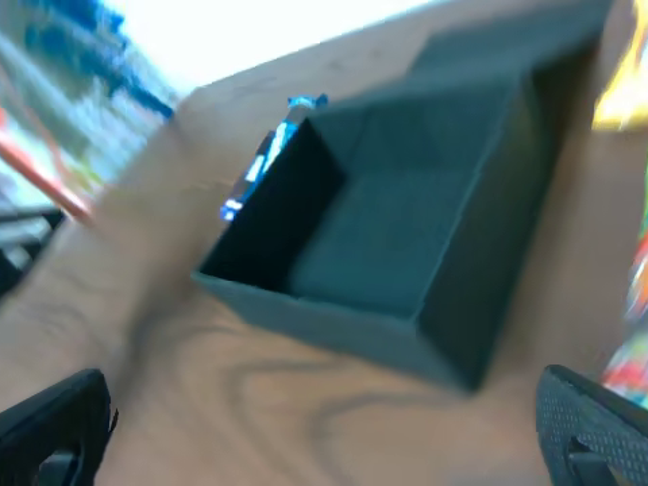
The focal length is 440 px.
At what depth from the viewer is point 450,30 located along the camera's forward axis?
515 millimetres

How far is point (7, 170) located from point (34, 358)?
43.8cm

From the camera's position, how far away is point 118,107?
38.30 inches

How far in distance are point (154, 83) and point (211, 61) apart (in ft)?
0.529

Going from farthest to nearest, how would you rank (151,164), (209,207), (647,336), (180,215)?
1. (151,164)
2. (180,215)
3. (209,207)
4. (647,336)

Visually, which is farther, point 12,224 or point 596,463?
point 12,224

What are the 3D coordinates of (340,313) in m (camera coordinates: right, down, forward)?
(0.009, 0.036, 0.226)

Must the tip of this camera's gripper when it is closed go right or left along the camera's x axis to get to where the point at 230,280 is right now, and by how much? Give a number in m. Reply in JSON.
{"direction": "left", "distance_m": 0.073}

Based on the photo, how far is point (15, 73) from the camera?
33.11 inches

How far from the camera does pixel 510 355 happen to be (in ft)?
0.792

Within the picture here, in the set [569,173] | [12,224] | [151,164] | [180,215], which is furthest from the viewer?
[151,164]

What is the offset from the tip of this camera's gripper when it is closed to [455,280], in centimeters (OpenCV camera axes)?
(6.5, -1.7, 11.7)

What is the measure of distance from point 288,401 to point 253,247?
0.415ft

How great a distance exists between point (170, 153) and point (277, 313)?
0.641 metres

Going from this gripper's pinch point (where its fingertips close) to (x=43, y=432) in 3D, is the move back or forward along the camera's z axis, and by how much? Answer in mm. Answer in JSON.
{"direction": "back", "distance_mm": 21}

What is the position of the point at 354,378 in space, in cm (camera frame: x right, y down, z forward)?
(2.0, 8.9, 28.9)

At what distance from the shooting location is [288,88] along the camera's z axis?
69.2cm

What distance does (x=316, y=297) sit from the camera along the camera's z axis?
35.4 centimetres

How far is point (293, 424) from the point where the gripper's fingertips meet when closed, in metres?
0.217

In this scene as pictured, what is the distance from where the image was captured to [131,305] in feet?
1.725

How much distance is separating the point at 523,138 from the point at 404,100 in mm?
94

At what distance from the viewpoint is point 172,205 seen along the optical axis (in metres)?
0.654

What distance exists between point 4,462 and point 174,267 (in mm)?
478

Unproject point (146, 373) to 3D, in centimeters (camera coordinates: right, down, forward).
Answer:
(-17.3, 12.7, 42.2)

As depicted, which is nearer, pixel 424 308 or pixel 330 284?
pixel 424 308

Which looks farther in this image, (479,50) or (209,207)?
(209,207)

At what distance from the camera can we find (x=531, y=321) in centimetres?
24.7
